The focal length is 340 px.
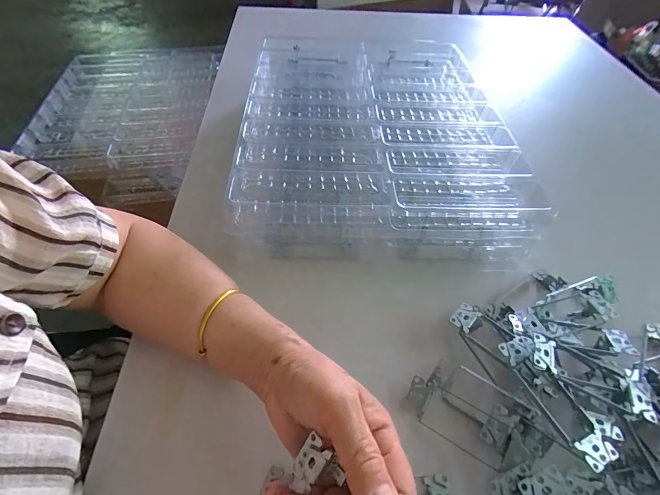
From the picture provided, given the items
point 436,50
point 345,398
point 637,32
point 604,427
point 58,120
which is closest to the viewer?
point 345,398

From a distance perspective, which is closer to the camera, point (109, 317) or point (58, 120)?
point (109, 317)

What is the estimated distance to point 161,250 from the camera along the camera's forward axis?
32.0 cm

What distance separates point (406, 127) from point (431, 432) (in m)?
0.37

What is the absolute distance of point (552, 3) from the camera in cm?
198.3

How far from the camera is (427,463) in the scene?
28.4 centimetres

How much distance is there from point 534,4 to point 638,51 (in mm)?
691

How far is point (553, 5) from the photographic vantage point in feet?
6.57

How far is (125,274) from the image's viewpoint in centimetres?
31.3

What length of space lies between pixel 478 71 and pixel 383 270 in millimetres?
718

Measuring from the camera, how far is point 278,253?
0.40 metres

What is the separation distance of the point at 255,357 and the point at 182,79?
813mm

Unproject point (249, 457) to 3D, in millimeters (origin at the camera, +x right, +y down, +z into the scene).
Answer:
(-67, 174, 281)

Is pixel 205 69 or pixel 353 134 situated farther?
pixel 205 69

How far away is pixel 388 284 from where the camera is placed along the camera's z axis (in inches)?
15.51

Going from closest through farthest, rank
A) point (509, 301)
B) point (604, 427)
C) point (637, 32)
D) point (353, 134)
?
point (604, 427), point (509, 301), point (353, 134), point (637, 32)

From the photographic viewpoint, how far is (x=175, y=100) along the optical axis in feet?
2.47

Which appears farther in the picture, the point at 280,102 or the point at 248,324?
the point at 280,102

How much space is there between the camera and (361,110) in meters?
0.50

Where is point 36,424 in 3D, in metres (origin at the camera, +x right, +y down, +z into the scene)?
(-0.162, 0.098, 0.188)

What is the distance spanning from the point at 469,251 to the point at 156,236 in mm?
344

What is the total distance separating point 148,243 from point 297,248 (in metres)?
0.15

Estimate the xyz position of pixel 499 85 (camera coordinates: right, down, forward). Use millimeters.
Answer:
(449, -430, 901)
